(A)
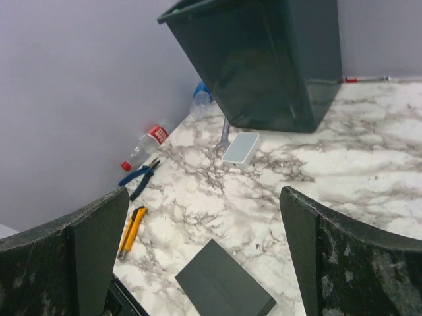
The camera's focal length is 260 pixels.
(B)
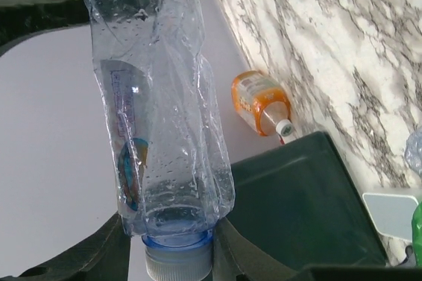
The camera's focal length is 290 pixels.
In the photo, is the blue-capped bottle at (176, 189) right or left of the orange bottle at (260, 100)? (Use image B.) Left
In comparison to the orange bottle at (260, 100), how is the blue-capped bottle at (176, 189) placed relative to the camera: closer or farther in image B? Closer
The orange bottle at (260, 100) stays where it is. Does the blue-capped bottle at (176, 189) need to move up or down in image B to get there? Up
